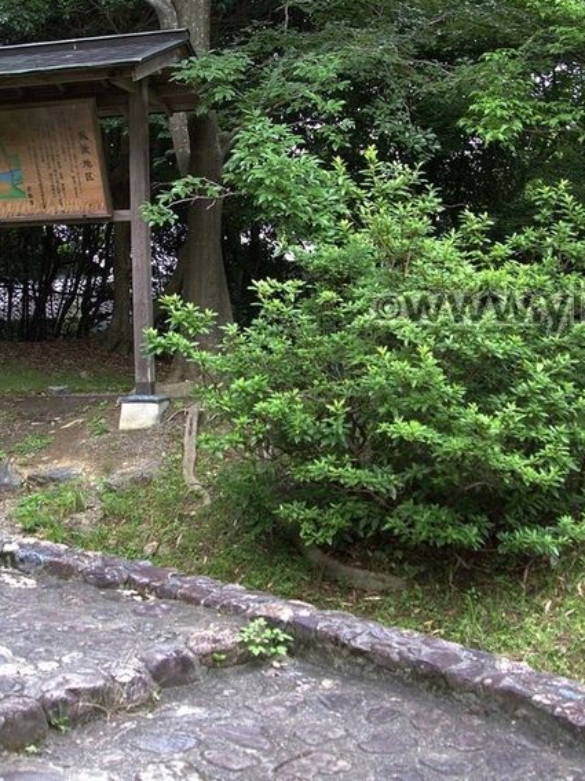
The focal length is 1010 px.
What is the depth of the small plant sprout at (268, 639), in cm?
486.7
